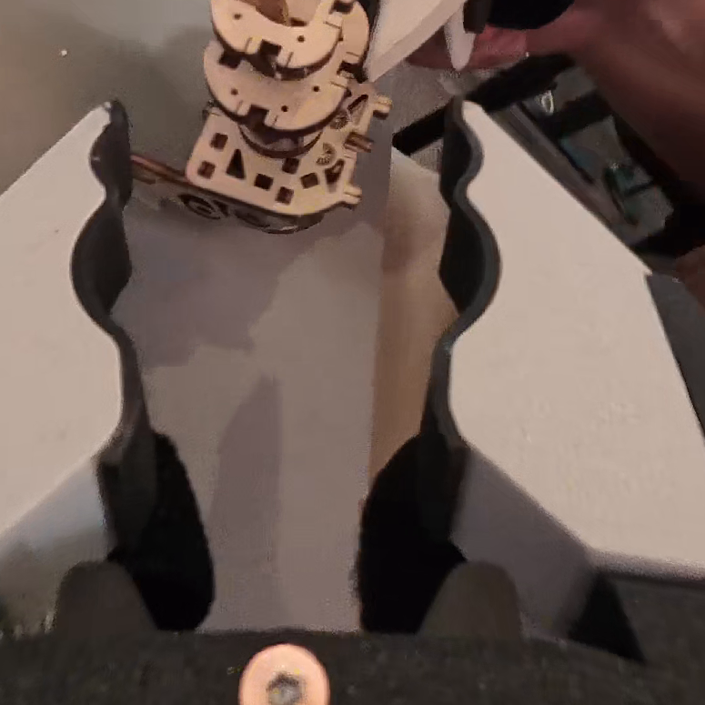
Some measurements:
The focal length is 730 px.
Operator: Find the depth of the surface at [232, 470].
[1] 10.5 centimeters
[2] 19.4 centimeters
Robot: [2] 19.4 centimeters
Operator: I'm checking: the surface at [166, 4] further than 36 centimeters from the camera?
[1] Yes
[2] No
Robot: [2] No
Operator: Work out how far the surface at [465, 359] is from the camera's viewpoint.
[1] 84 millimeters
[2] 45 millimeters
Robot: [1] 84 millimeters
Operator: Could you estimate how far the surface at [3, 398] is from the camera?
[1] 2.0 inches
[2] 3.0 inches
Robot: [2] 3.0 inches
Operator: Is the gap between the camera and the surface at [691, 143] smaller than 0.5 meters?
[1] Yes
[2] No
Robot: [1] Yes
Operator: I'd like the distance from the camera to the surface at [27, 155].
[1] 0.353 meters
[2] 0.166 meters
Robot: [2] 0.166 meters
